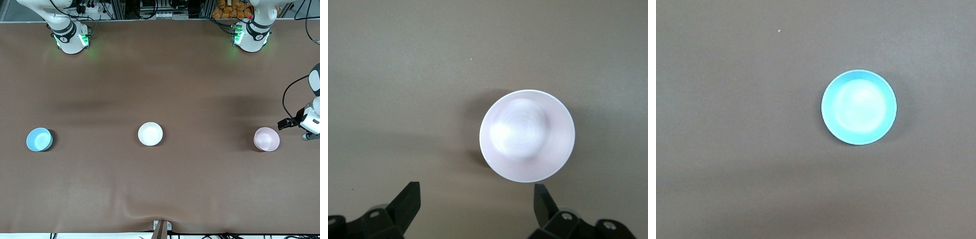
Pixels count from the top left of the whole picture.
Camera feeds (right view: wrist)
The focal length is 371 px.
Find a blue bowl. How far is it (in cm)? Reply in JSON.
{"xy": [858, 106], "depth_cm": 62.2}
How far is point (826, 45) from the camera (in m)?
0.624
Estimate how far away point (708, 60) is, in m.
0.629
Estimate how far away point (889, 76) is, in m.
0.630
